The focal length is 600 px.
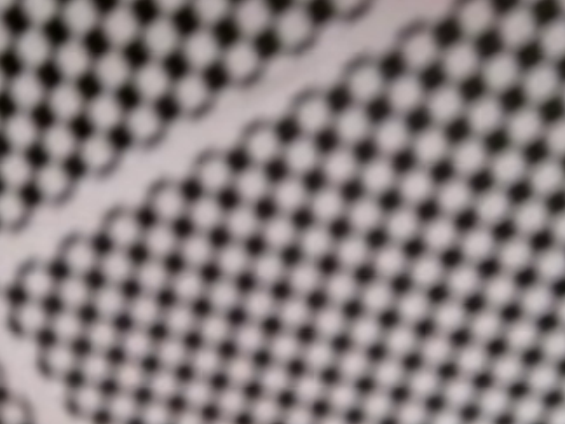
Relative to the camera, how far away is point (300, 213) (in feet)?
0.523

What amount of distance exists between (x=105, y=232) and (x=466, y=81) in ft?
0.316

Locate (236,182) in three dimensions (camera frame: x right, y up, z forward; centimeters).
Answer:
(-1.1, 0.7, 15.2)

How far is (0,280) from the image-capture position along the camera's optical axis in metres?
0.151

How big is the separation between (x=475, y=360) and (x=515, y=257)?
29 millimetres

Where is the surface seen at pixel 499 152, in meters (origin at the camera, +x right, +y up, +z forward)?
(0.052, 0.014, 0.157)

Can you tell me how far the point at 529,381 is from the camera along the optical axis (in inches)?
6.76

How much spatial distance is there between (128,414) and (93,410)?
10mm

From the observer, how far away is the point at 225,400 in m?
0.165

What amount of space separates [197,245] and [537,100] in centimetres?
8.7

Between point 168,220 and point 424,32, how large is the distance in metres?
0.075

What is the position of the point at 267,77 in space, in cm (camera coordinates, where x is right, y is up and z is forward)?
(-0.4, 3.2, 14.7)

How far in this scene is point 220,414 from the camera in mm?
168

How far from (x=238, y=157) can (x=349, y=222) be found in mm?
33

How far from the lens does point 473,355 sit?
16.8 centimetres

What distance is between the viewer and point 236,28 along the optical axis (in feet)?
0.480

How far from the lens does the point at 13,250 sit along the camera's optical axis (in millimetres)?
148

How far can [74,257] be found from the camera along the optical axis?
153mm
